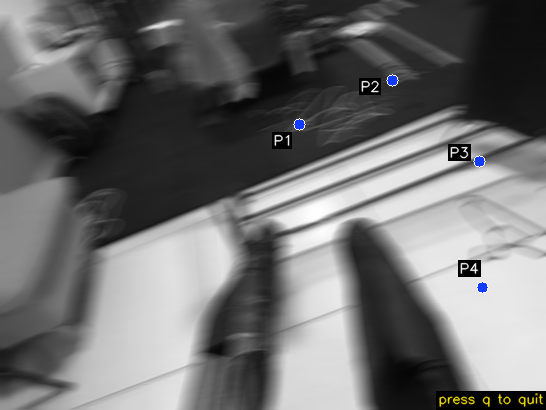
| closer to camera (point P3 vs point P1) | point P3 |
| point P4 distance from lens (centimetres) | 79.9 |
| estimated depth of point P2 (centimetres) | 152.6 |
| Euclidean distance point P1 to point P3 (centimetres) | 72.1 |
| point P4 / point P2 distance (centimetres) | 103.0 |
